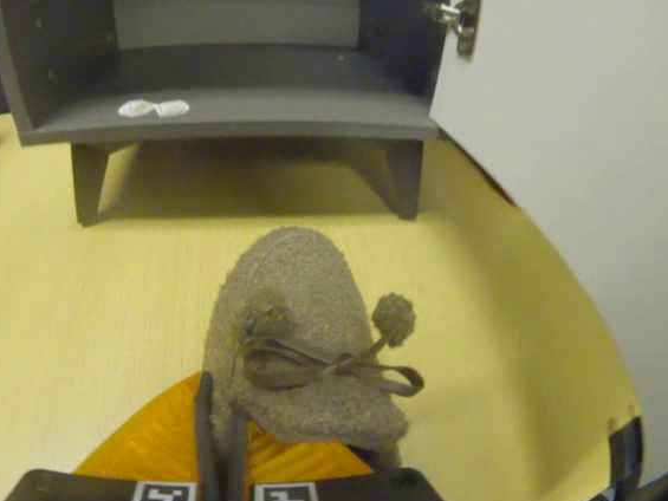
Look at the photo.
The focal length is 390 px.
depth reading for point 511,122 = 22.1 cm.
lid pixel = Not in view.
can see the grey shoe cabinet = Yes.
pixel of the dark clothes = Not in this picture.
